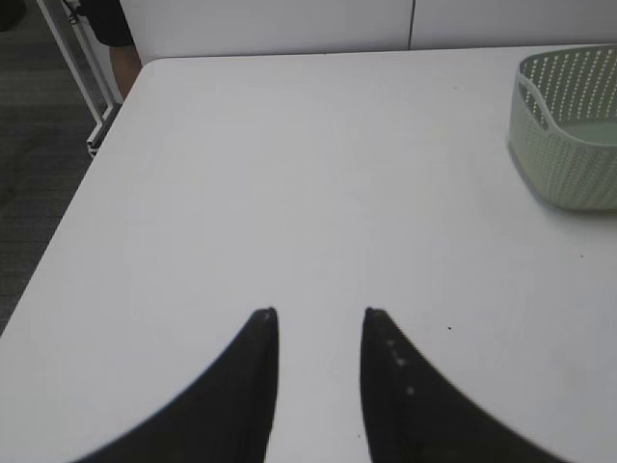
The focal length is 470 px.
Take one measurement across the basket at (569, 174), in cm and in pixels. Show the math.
True size: about 16.1 cm
Edge pixels: (562, 49), (562, 208)
Apparent size = 208 - 49 = 159 px
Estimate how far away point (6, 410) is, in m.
0.360
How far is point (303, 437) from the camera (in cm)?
32.7
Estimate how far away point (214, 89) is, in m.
0.631
